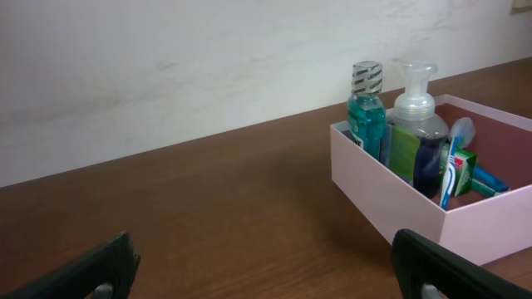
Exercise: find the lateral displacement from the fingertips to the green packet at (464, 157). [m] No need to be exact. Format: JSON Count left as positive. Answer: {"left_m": -0.23}
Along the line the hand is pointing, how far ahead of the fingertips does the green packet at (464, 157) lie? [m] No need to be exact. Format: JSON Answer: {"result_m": 0.21}
